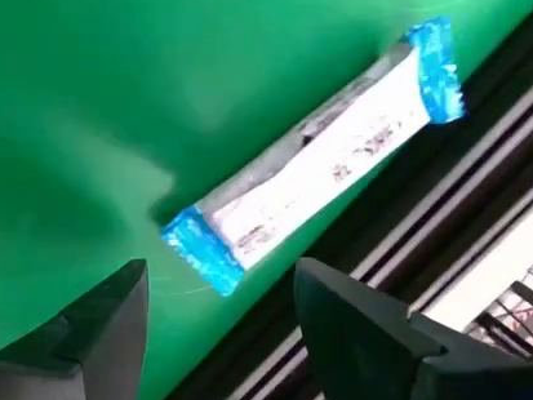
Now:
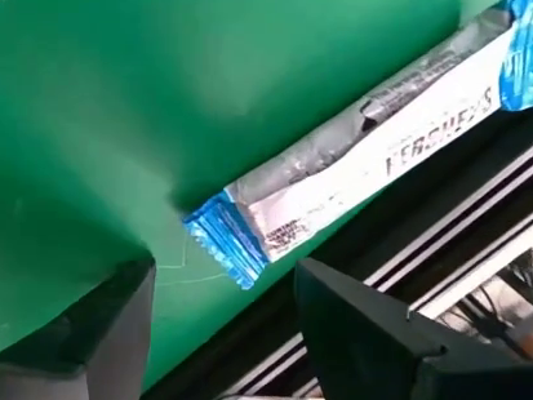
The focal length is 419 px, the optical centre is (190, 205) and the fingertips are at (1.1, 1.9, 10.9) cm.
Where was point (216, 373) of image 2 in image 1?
[215, 388]
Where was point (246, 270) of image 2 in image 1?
[224, 277]
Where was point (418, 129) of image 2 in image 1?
[351, 142]
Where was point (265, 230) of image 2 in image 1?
[232, 237]
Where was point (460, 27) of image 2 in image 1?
[377, 59]
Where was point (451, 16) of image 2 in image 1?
[367, 50]
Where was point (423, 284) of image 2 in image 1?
[421, 285]
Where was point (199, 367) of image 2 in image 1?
[199, 382]
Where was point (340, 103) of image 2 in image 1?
[286, 124]
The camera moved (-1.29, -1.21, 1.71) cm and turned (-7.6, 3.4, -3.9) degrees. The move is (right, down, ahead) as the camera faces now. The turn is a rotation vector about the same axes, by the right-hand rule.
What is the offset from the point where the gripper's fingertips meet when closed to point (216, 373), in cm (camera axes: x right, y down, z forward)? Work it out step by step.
In image 1: (215, 388)
Lens distortion: small
Without the rotation = (215, 388) rotated by (7.6, -3.4, 3.9) degrees = (179, 325)
Shift in y = 325 − 373 = -48 px
Pixels from centre = 325 − 205 = 120 px
Depth = (focal length × move down − pixels from centre × move ahead) ÷ shift = (419 × (-1.21) − 120 × 1.71) ÷ (-48) = (-506.99 − 205.2) ÷ (-48) = -712.19 ÷ (-48) = 14.8 cm
Right of the camera = (x − centre x) × depth ÷ focal length = (216 − 190) × 14.8 ÷ 419 = 0.9 cm
Down from the camera = (y − centre y) × depth ÷ focal length = (373 − 205) × 14.8 ÷ 419 = 5.9 cm
Offset = (right, down, depth) − fingertips = (0.9, 5.9, 14.8) − (1.1, 1.9, 10.9) = (-0.2, 4.0, 3.9) cm
Between the fingers? no
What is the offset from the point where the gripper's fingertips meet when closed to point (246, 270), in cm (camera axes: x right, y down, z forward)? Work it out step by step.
In image 1: (224, 277)
Lens distortion: small
Without the rotation = (224, 277) rotated by (7.6, -3.4, 3.9) degrees = (196, 222)
Shift in x = 196 − 246 = -50 px
Pixels from centre = 196 − 190 = 6 px
Depth = (focal length × move right − pixels from centre × move ahead) ÷ shift = (419 × (-1.29) − 6 × 1.71) ÷ (-50) = (-540.51 − 10.26) ÷ (-50) = -550.77 ÷ (-50) = 11.0 cm
Right of the camera = (x − centre x) × depth ÷ focal length = (246 − 190) × 11.0 ÷ 419 = 1.5 cm
Down from the camera = (y − centre y) × depth ÷ focal length = (270 − 205) × 11.0 ÷ 419 = 1.7 cm
Offset = (right, down, depth) − fingertips = (1.5, 1.7, 11.0) − (1.1, 1.9, 10.9) = (0.4, -0.2, 0.1) cm
Between the fingers? yes
